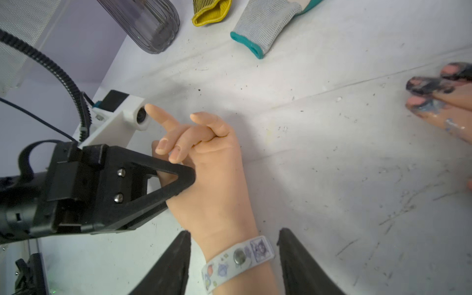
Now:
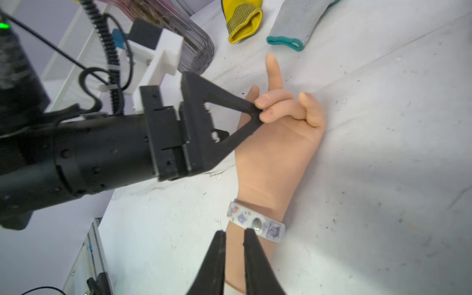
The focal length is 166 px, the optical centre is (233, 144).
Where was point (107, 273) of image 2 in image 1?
[42, 255]
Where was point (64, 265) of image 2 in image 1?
out of view
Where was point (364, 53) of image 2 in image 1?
[314, 82]
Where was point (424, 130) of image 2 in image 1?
[339, 179]
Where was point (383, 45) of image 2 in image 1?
[330, 79]
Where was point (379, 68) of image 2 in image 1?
[321, 104]
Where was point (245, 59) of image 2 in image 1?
[208, 49]
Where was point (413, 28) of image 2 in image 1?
[358, 70]
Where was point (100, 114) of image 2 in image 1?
moved
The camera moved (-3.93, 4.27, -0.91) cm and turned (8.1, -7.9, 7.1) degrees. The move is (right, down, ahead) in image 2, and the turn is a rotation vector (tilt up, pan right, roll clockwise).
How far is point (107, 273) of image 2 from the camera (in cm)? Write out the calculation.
In image 1: (42, 255)
Lens distortion: small, but non-square pixels can throw off triangulation
Depth by eye ≈ 36.3 cm
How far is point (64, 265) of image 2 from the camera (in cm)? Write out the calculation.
In image 1: out of view, so can't triangulate
Depth by eye ≈ 50.6 cm
